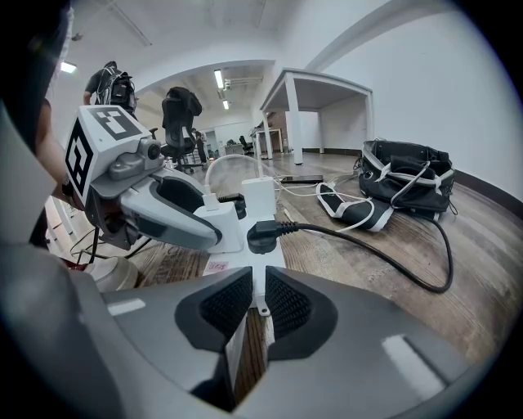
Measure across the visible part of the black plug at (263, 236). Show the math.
True size ≈ 4.6 cm
Endpoints: (249, 249), (281, 222)
Apparent size = √((281 − 249)² + (249 − 222)²) = 42 px
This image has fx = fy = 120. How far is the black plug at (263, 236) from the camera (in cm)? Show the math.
Depth = focal length × true size ÷ apparent size = 120 × 4.6 ÷ 42 = 13.1 cm
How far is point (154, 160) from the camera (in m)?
0.11
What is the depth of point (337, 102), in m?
1.19
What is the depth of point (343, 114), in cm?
120.3
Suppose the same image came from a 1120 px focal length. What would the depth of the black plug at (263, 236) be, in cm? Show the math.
Depth = focal length × true size ÷ apparent size = 1120 × 4.6 ÷ 42 = 122.7 cm
